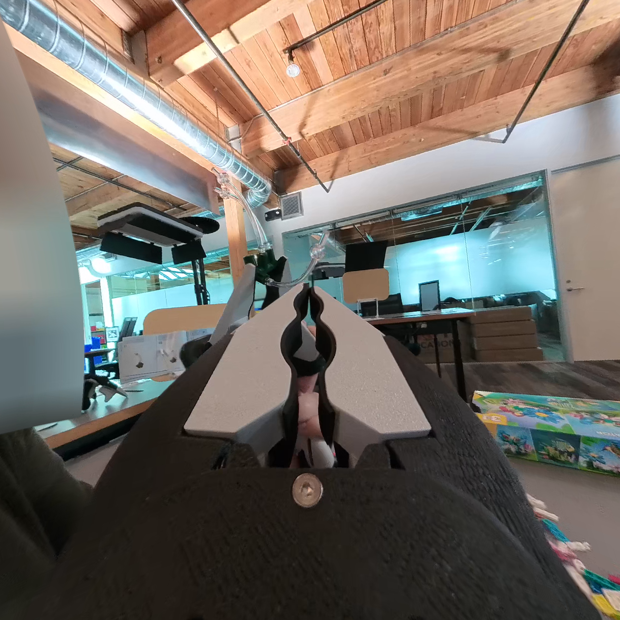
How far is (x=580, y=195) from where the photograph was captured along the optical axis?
10.399ft

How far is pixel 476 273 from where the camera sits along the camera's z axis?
361.4cm

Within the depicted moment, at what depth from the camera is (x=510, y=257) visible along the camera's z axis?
3476 mm

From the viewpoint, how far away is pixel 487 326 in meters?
3.587

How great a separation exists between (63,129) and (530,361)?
529.0 cm

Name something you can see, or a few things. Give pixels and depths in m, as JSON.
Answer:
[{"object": "grey tabletop", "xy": [543, 496], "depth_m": 0.388}, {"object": "lego box", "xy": [550, 432], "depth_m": 0.453}]

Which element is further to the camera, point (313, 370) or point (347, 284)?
point (347, 284)

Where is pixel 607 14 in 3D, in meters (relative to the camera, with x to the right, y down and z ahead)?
(2.359, -2.339, 2.060)

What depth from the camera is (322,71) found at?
2.694 metres

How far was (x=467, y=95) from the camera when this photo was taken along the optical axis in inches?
127.68

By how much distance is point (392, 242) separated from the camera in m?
4.003

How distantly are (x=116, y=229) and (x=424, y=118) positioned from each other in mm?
4208

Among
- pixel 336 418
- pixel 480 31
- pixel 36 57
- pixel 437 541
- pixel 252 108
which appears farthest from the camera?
pixel 252 108

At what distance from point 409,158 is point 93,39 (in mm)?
3597

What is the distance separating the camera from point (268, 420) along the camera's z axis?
0.223ft

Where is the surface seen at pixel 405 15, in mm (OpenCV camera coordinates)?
(822, -2551, 2249)

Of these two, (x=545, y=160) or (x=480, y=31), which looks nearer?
(x=480, y=31)

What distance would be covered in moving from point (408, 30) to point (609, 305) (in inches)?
148.01
